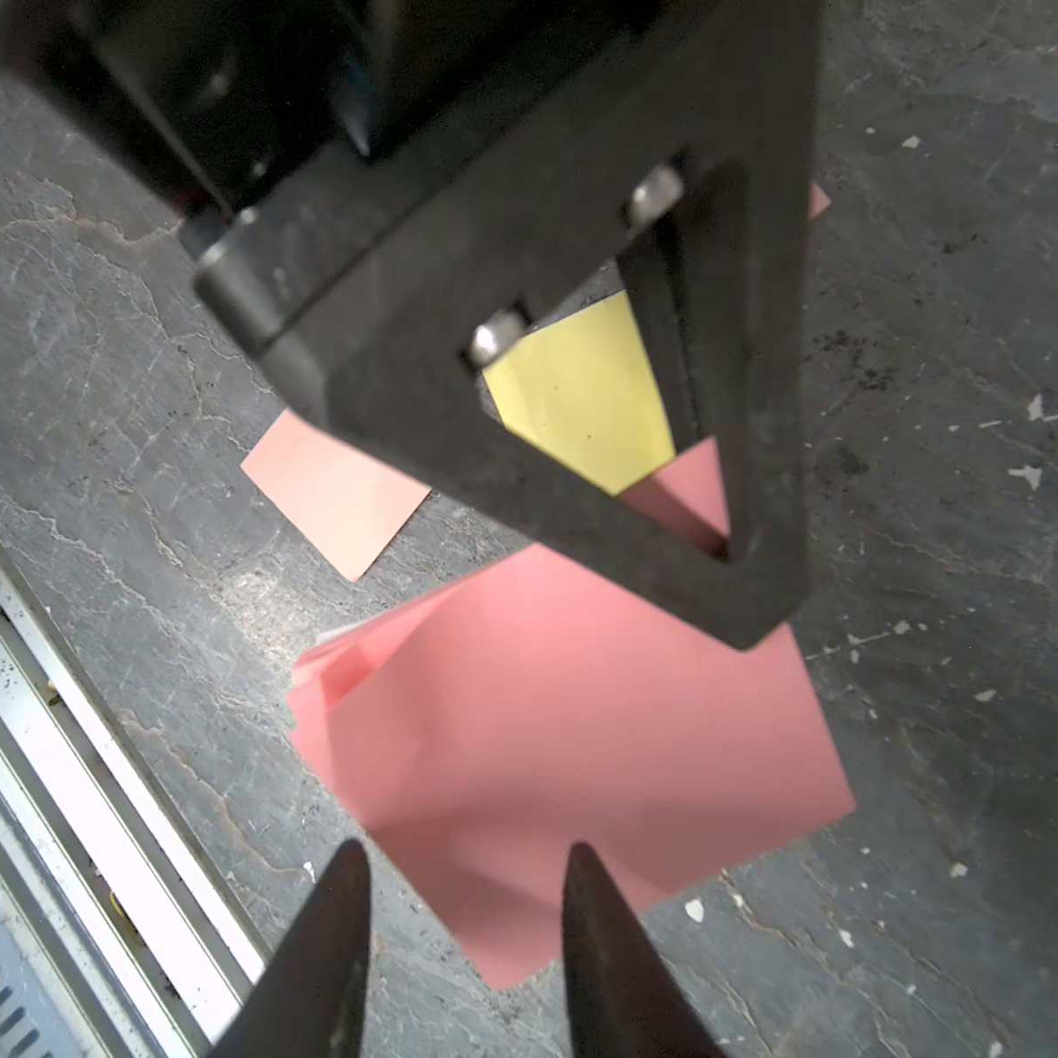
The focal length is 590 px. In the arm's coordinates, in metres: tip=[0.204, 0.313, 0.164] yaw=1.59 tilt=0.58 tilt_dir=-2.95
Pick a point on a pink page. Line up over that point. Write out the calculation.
Pink page: at (336, 509)
Spot straight below the gripper: (483, 840)
Gap right in the picture ≈ -0.080 m
Gap up in the picture ≈ 0.078 m
Picture right, in the arm's axes = (cos(yaw), sin(yaw)) = (cos(1.59), sin(1.59)) = (-0.019, 1.000)
Picture up, in the arm's axes = (-sin(yaw), cos(yaw)) = (-1.000, -0.019)
Move = gap right × picture right + gap up × picture up = -0.080 × (-0.019, 1.000) + 0.078 × (-1.000, -0.019) = (-0.076, -0.081) m
Target = tip + move = (0.204, 0.313) + (-0.076, -0.081) = (0.128, 0.232) m
Distance to move = √((-0.076)² + (-0.081)²) = 0.111 m
Lined up already (within 0.02 m)? 0.111 ≥ 0.02, so no
